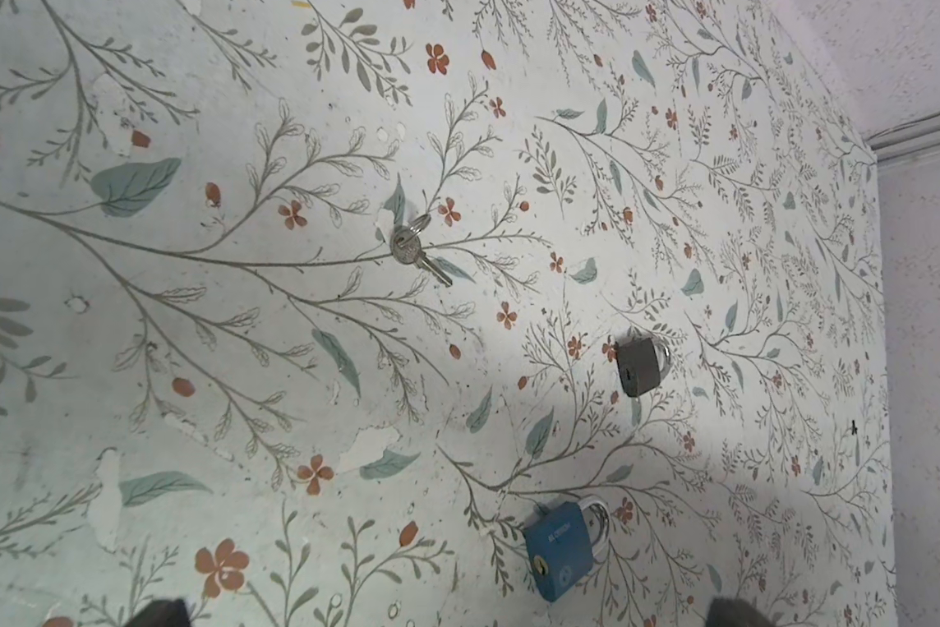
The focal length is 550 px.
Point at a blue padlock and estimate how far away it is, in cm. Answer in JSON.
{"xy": [563, 554], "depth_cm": 29.2}
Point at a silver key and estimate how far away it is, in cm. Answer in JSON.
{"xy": [404, 239], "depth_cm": 27.2}
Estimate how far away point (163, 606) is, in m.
0.092
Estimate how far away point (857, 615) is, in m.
0.554
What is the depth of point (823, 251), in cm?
61.3
